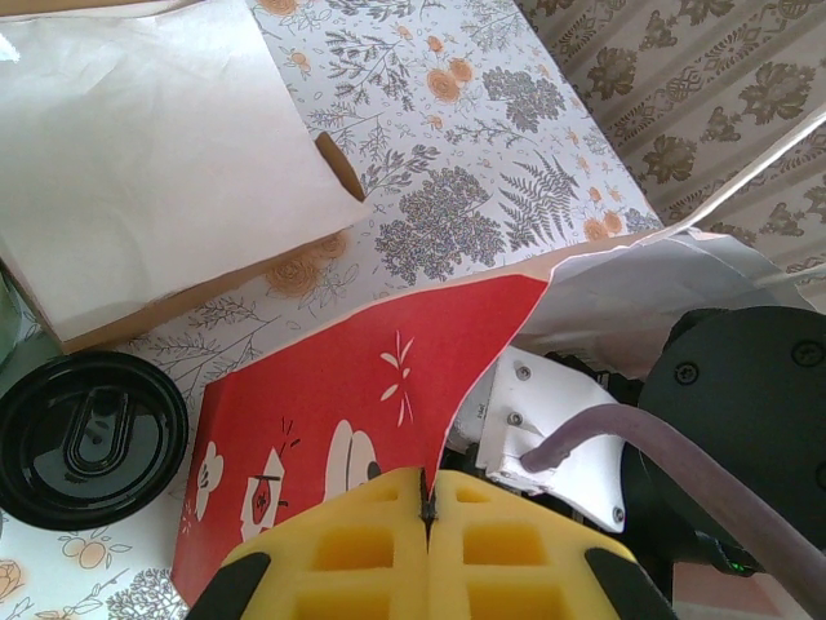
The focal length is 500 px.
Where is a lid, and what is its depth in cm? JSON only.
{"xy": [93, 425], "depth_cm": 27.1}
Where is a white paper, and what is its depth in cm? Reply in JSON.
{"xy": [161, 167], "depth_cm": 30.3}
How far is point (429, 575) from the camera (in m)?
0.060
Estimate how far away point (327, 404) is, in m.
0.147
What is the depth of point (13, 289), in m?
0.265
